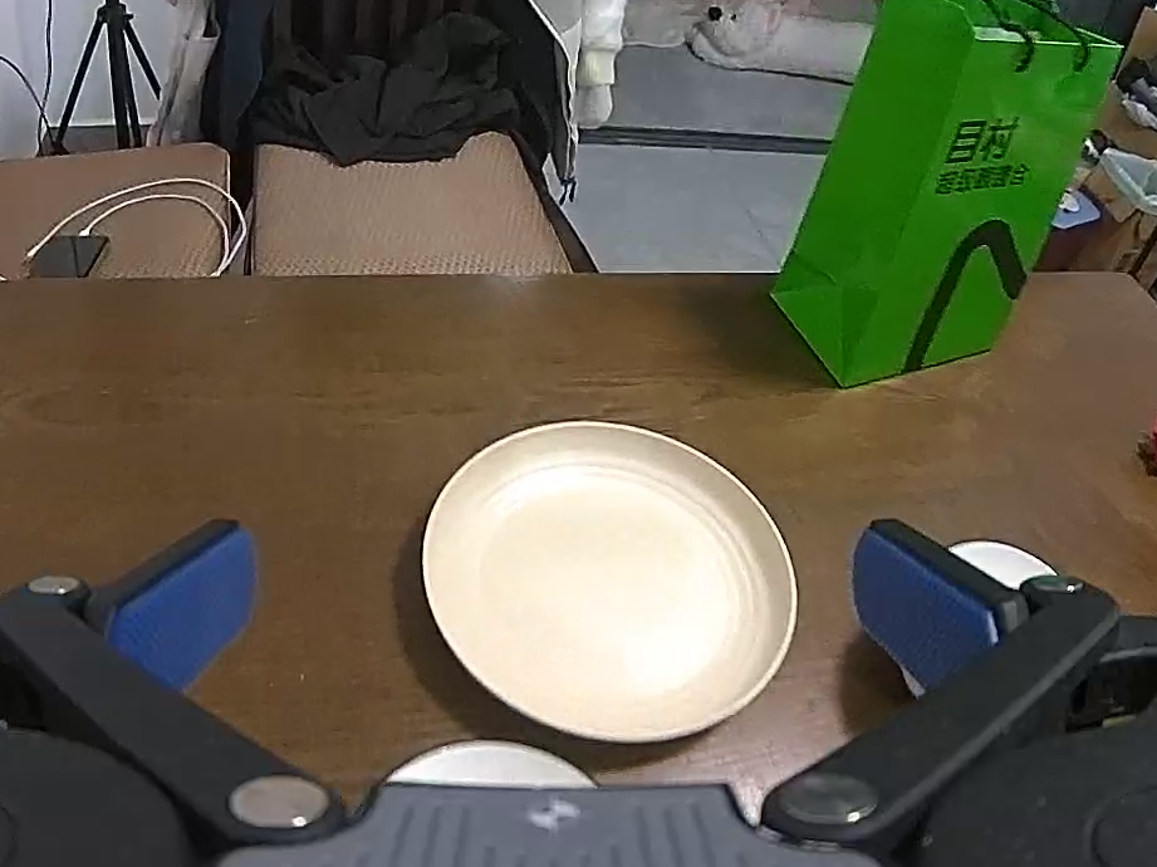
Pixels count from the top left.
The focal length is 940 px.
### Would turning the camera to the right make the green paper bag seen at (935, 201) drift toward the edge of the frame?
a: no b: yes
a

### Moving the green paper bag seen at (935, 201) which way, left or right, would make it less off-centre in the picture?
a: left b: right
a

